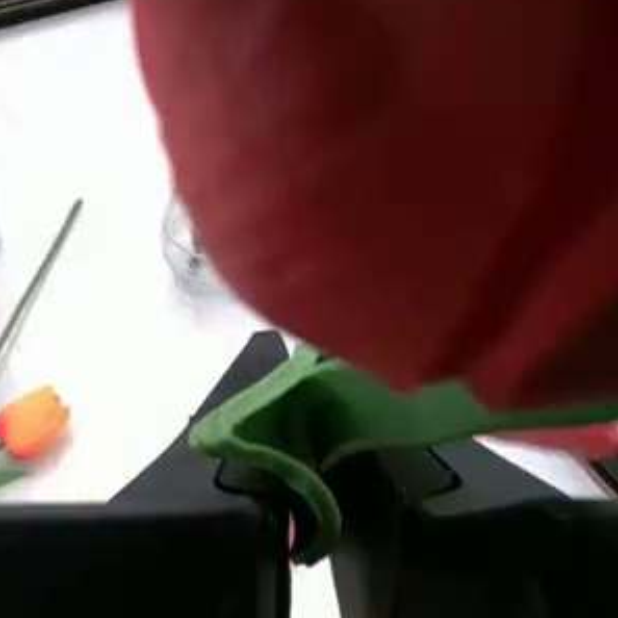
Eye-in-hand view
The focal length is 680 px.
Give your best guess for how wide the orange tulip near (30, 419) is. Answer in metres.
Maybe 0.041 m.
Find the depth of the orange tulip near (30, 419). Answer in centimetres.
The camera is 41.1 cm from the orange tulip near (30, 419).
